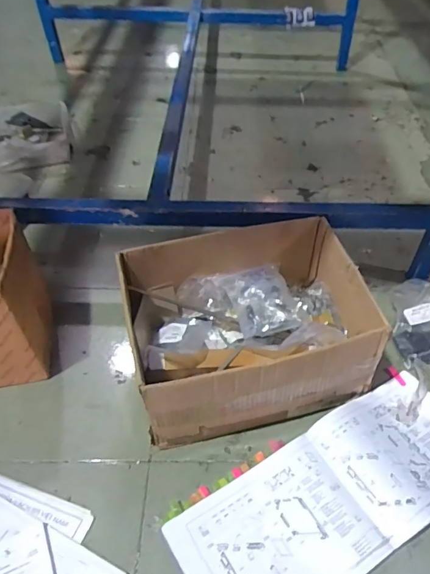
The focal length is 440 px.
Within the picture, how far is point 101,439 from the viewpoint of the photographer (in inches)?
28.35

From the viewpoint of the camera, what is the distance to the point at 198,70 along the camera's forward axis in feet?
5.124

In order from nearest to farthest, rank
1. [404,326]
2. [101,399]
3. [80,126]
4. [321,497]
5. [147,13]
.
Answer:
[321,497] < [101,399] < [404,326] < [80,126] < [147,13]

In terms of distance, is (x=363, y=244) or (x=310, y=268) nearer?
(x=310, y=268)

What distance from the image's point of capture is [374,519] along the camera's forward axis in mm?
602

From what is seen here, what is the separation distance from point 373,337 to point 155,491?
412mm

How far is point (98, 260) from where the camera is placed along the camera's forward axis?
1.024 metres

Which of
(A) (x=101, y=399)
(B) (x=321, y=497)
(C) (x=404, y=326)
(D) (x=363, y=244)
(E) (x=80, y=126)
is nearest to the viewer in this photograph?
(B) (x=321, y=497)

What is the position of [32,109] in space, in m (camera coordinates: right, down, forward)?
(-0.496, -0.479, 1.278)

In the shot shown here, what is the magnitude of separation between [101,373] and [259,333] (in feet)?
0.990

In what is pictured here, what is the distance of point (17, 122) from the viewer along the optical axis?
46.34 inches

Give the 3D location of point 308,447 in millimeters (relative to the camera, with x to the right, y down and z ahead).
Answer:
(152, 260, 682)

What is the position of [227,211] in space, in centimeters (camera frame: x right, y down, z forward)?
(2.5, -14.4, 86.2)

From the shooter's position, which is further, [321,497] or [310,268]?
[310,268]

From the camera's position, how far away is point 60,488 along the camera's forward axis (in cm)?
66.4

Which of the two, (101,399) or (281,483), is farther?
(101,399)

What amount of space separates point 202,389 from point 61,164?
79.9cm

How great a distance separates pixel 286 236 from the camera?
0.849m

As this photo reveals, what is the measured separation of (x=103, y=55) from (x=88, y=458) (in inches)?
54.99

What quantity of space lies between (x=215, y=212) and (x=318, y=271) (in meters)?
0.239

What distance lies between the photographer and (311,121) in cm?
140.7

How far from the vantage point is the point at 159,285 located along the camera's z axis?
2.707ft

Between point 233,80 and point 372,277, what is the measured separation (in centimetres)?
90.7
